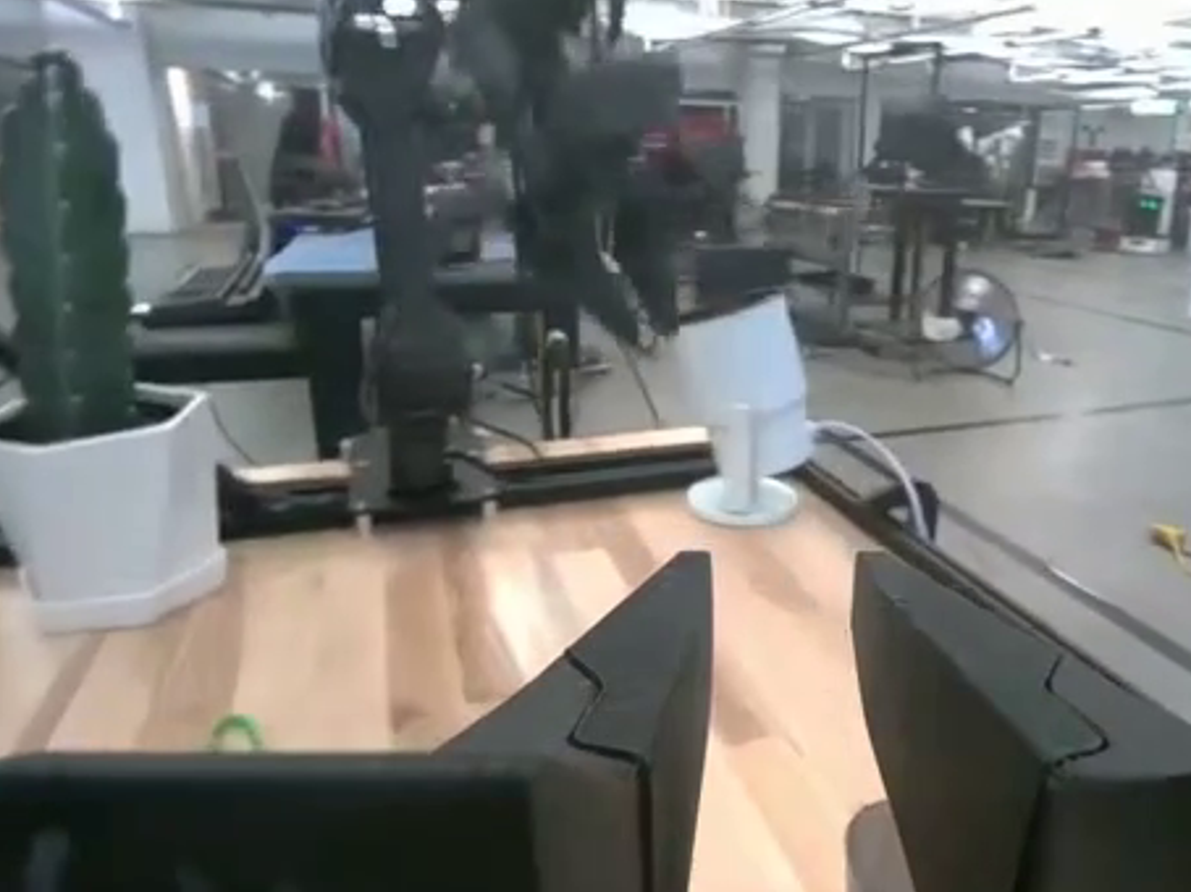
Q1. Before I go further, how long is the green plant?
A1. 23.6 cm

